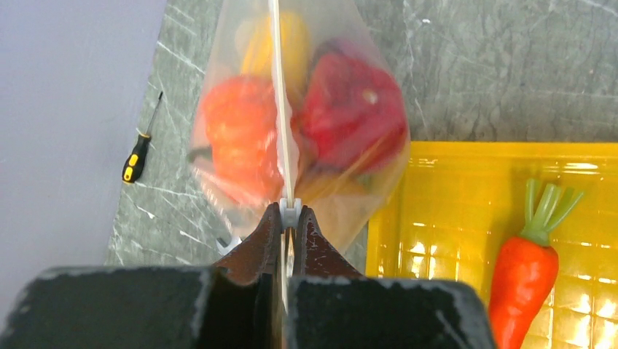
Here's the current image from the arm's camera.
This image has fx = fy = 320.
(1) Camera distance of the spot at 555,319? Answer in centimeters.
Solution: 26.4 centimetres
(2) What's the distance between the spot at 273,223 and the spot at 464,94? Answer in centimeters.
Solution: 27.3 centimetres
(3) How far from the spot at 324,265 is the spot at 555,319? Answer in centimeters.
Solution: 29.4 centimetres
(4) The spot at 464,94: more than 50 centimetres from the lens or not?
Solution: no
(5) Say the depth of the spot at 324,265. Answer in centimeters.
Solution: 8.0 centimetres
